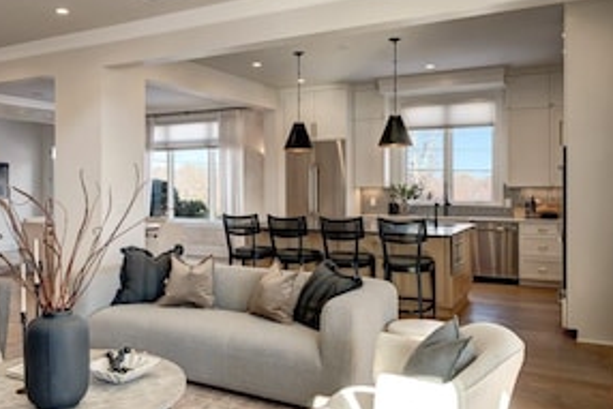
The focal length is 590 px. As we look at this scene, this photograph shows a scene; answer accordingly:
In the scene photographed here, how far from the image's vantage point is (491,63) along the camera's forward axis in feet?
26.8

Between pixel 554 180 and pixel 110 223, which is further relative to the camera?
pixel 554 180

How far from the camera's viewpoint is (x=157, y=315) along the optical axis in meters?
4.11

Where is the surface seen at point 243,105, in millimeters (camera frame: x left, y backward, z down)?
(1021, -9163, -1547)

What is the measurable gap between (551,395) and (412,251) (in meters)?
2.09

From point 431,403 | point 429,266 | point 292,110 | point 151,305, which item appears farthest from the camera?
point 292,110

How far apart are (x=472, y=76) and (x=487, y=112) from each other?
59cm

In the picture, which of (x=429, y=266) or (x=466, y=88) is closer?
(x=429, y=266)

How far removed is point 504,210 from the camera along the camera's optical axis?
8.80 meters

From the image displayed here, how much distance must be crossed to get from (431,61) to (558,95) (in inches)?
71.1

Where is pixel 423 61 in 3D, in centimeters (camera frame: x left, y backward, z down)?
(-147, -787, -188)

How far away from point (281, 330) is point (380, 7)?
245 cm

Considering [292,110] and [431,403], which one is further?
[292,110]

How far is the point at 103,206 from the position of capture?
5.76 meters

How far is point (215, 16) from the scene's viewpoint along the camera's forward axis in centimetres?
507

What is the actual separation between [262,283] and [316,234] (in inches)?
92.9

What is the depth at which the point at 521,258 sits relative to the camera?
817 centimetres

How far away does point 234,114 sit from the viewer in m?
9.71

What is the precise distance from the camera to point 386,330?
3.62 metres

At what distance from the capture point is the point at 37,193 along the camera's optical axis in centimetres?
1258

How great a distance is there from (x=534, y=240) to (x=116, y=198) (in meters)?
5.38

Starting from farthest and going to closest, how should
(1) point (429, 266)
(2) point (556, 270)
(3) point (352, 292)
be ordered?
(2) point (556, 270) > (1) point (429, 266) > (3) point (352, 292)

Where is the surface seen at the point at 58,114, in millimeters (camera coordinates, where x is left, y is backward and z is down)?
(2591, -5925, -942)
